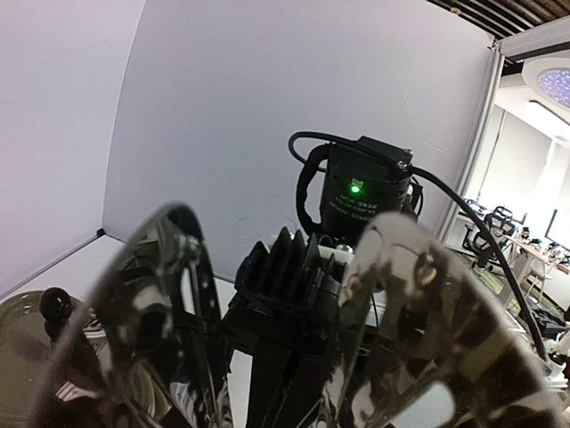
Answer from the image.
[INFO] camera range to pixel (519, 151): 373.1 centimeters
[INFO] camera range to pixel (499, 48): 64.2 centimeters
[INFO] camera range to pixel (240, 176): 83.8 centimeters
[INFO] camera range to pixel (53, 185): 62.1 centimeters
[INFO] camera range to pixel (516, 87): 333.1 centimeters
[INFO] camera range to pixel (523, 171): 379.2 centimeters
